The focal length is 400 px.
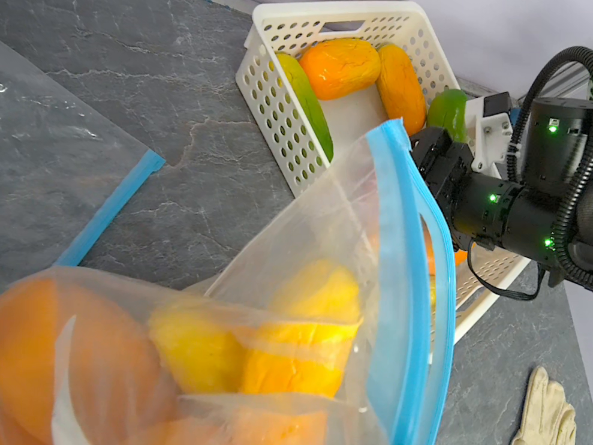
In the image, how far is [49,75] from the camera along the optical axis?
1.237 ft

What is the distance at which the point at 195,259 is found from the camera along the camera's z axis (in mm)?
378

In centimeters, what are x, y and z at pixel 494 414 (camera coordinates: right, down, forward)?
(26.0, 23.8, 47.7)

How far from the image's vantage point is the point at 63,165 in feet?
1.18

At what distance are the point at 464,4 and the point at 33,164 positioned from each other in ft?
1.70

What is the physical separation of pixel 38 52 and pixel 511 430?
24.55 inches

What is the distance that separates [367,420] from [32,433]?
183mm

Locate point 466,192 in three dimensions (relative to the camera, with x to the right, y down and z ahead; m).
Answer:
(0.138, -0.024, 0.307)

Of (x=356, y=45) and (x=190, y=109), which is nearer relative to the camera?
(x=190, y=109)

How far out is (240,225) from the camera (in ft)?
1.33

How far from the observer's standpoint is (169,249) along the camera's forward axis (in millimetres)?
371

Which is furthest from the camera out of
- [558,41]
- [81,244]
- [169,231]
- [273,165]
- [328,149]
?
[558,41]

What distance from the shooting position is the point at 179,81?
1.391 feet

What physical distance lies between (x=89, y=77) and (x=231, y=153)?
11.9cm

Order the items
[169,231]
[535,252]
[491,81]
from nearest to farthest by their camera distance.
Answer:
[535,252]
[169,231]
[491,81]

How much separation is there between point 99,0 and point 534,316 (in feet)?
2.13

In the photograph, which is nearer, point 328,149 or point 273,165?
point 328,149

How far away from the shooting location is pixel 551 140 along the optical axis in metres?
0.24

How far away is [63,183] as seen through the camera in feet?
1.16

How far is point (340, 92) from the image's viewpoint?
0.46 meters

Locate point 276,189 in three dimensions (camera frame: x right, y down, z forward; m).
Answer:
(-0.016, -0.030, 0.433)

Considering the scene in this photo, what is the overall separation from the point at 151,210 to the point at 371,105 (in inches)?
11.38

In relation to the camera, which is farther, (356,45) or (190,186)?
(356,45)
